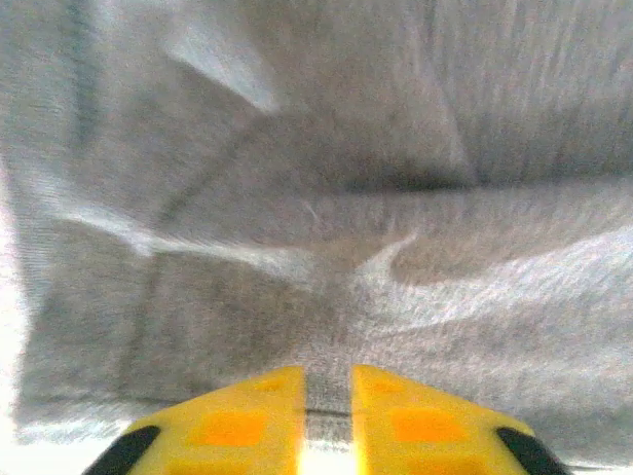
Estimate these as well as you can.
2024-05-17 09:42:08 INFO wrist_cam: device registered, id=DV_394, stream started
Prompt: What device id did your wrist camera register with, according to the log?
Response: It was DV_394.

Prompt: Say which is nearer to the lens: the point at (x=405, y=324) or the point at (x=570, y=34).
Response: the point at (x=570, y=34)

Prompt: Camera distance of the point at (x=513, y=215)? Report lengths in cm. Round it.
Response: about 9 cm

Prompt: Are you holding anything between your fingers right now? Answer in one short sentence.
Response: No, there is nothing visible between my fingers.

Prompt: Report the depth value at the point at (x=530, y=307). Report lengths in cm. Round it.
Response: about 11 cm

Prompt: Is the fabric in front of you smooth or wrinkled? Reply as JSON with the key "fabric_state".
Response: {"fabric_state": "wrinkled"}

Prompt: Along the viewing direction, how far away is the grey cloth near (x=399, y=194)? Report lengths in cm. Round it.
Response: about 9 cm

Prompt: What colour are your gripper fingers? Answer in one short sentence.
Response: They are yellow with orange patches.

